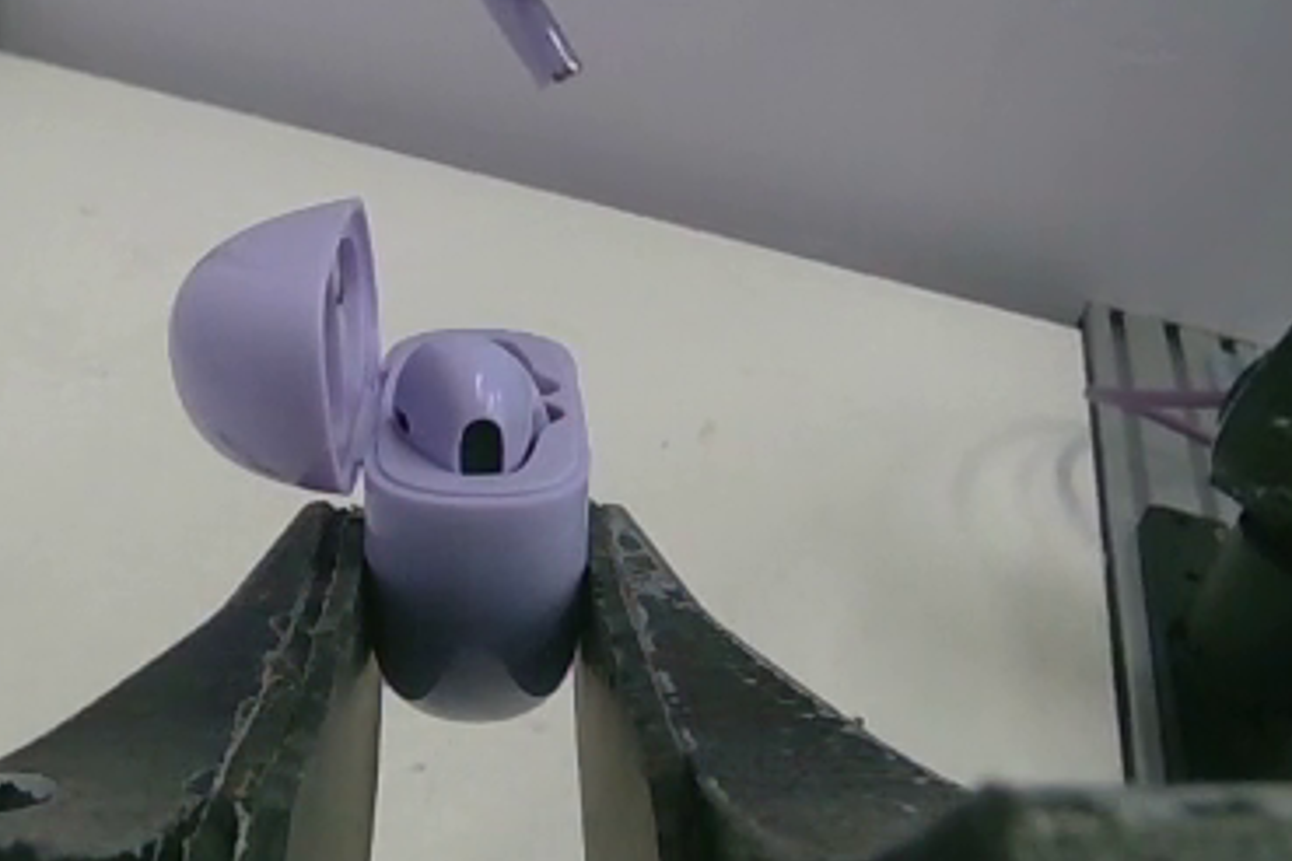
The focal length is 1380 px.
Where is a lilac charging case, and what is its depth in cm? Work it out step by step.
Location: (463, 425)
Edge pixels: (259, 225), (573, 642)
Size in the image = sqrt((573 - 259)**2 + (642 - 225)**2) = 522 px
Actual size ~ 4.7 cm
Distance from the camera = focal length * actual size / size in the image = 1380 * 4.7 / 522 = 12.4 cm
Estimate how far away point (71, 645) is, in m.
0.44
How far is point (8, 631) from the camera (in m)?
0.44
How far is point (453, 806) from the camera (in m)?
0.41
